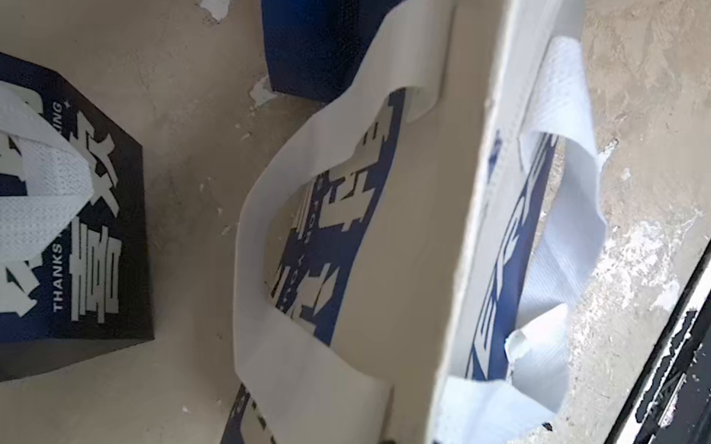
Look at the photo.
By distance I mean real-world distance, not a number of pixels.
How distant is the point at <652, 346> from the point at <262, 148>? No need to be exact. 29 centimetres
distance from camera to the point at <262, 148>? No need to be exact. 36 centimetres
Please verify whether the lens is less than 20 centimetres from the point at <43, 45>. No
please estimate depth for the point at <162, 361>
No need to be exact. 34 centimetres
